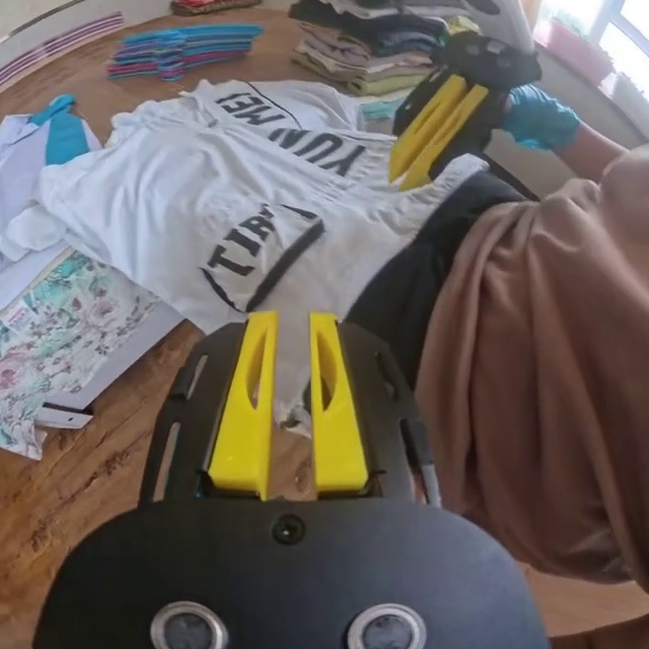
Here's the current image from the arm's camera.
What's the z-distance of the spot at [372, 85] from the camera? [millimeters]
It's roughly 580 millimeters from the lens.
Between the spot at [344, 466] and the spot at [326, 116], what's closest to the camera?
The spot at [344, 466], by the look of it.
Is the spot at [139, 118] nearer than 300 millimeters to the camera or not? (Y/N)
N
Need to know the nearer one: the spot at [374, 436] or the spot at [429, 375].
The spot at [374, 436] sits closer.
Depth estimate for the spot at [167, 90], please. [millimeters]
Roughly 471 millimeters from the viewpoint.
